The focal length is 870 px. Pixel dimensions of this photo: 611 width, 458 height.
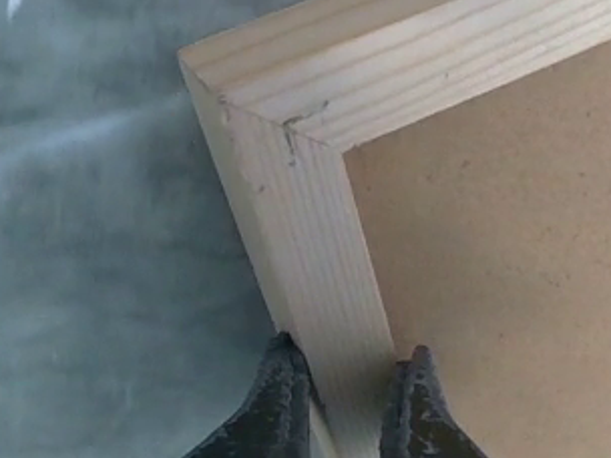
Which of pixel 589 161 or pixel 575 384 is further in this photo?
pixel 575 384

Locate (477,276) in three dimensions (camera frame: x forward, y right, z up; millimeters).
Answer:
(154, 31, -9)

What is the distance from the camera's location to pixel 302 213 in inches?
4.94

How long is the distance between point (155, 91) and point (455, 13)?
44mm

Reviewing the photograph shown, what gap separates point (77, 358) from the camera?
0.466 ft

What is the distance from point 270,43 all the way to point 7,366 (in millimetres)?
65

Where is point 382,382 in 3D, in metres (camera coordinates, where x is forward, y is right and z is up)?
(0.148, 0.014, -0.026)

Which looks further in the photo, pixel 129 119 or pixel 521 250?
pixel 521 250

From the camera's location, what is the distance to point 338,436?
152 mm

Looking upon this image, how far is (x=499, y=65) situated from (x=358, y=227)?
0.03 metres

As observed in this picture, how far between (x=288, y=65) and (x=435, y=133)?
0.03 meters

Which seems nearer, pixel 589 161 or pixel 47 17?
pixel 47 17

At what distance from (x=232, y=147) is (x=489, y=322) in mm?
68

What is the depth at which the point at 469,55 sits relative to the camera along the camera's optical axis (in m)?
0.12

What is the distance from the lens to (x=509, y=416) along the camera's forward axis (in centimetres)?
17.6

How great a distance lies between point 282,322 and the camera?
14.0cm

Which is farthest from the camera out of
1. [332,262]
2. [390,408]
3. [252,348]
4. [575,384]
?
[575,384]

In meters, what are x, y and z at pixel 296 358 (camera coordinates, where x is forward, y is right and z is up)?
(0.130, -0.001, -0.019)

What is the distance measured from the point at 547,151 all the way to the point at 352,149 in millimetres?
37

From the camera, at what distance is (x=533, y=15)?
124 mm

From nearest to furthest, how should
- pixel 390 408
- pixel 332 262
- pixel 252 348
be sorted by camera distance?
pixel 390 408, pixel 332 262, pixel 252 348

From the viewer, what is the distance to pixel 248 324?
0.496 feet

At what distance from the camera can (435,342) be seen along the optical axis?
6.23 inches
